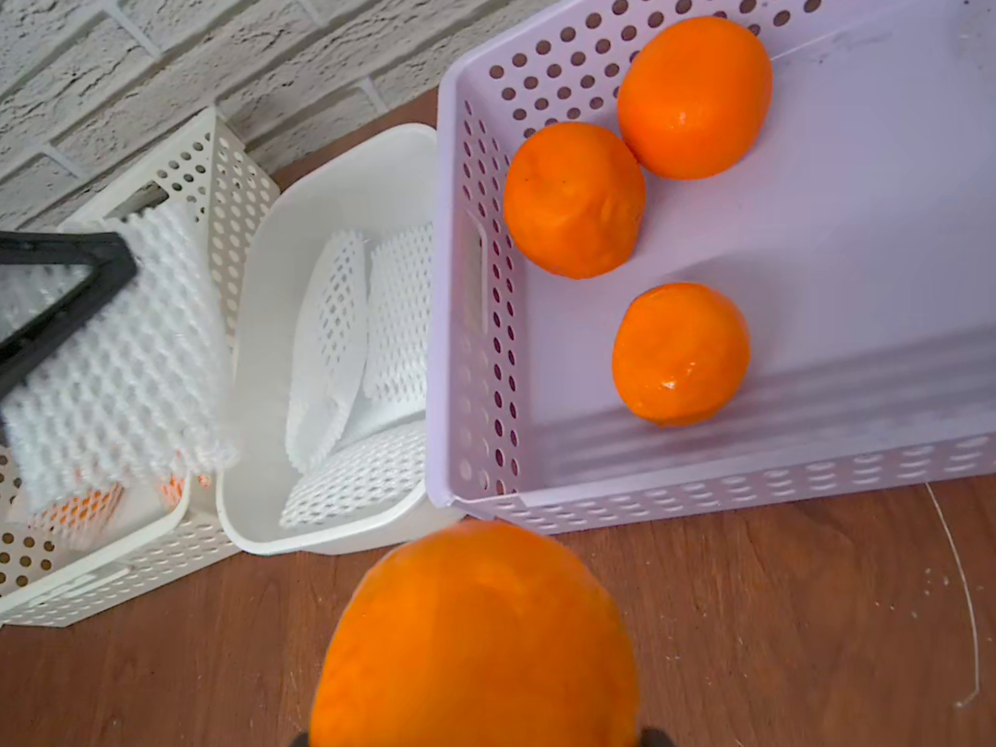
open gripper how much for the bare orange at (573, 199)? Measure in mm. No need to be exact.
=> Around 71 millimeters, I'd say.
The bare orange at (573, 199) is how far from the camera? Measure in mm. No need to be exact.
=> It's about 304 millimeters away.
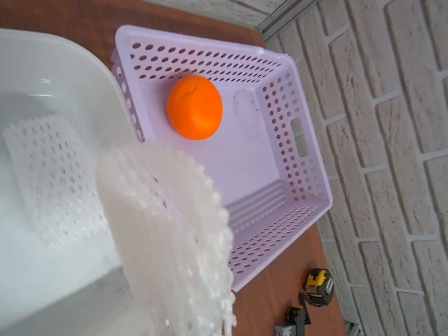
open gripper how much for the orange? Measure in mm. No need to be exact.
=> Around 72 millimeters, I'd say.
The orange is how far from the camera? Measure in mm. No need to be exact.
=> It's about 280 millimeters away.
